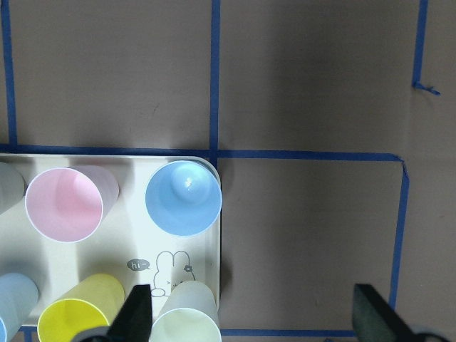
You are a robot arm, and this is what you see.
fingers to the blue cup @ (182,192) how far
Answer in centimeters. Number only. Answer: 25.6
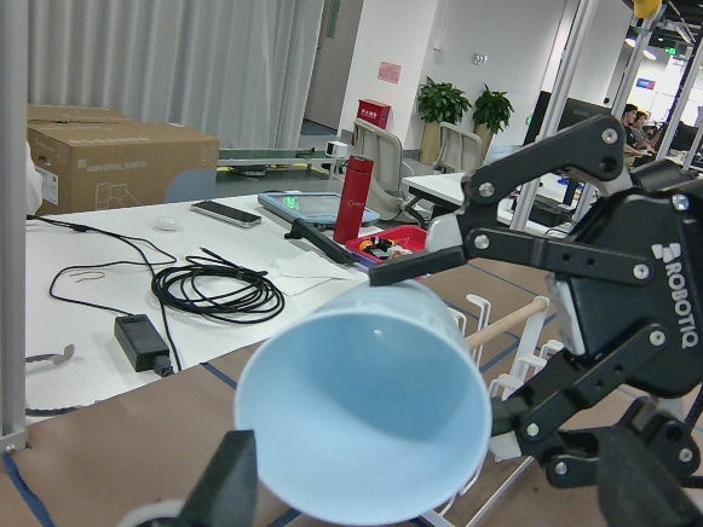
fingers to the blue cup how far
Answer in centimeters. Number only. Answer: 8.1
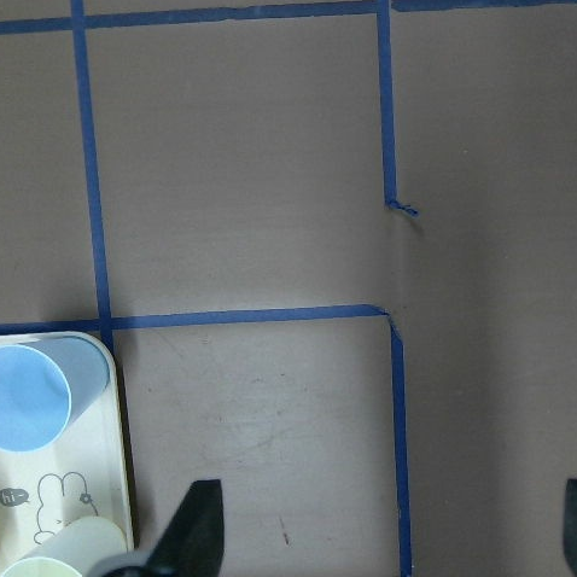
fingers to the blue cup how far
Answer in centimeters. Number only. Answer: 39.3
